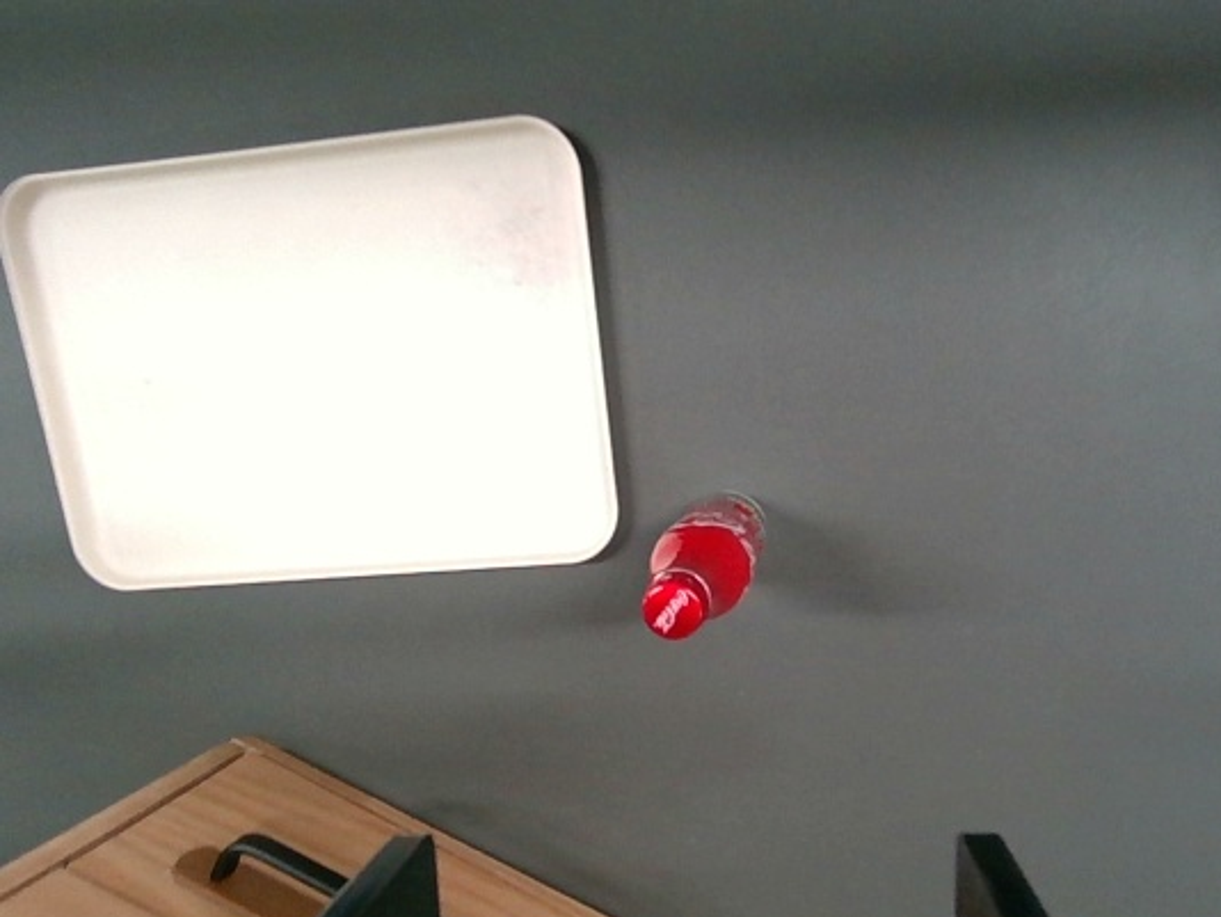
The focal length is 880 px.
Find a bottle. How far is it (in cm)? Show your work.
Pixel: (703, 568)
Opposite edges: (653, 555), (753, 580)
Size in pixels = sqrt((753 - 653)^2 + (580 - 555)^2) = 103 px
Physical size: about 5.3 cm
Distance from the camera = focal length * physical size / size in pixels = 880 * 5.3 / 103 = 45.3 cm
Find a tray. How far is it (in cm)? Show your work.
Pixel: (312, 346)
Opposite edges: (284, 148), (333, 577)
Size in pixels = sqrt((333 - 284)^2 + (577 - 148)^2) = 432 px
Physical size: about 26.5 cm
Distance from the camera = focal length * physical size / size in pixels = 880 * 26.5 / 432 = 54.0 cm
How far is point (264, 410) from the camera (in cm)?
55.7
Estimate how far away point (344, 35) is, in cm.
51.0
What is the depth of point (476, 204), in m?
0.522
